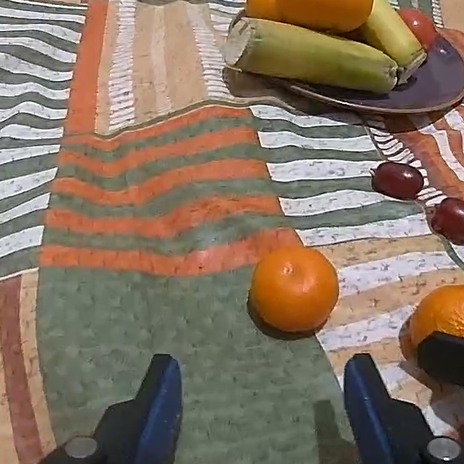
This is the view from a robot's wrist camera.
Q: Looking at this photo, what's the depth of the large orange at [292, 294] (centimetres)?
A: 16.2 centimetres from the camera.
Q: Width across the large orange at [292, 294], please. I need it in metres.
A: Around 0.034 metres across.
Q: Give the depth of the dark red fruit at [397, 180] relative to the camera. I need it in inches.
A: 8.9 inches, roughly.
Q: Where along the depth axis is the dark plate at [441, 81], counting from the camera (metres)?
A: It's roughly 0.303 metres from the lens.
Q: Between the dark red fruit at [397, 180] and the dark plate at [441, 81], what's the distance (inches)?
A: Close to 5.5 inches.
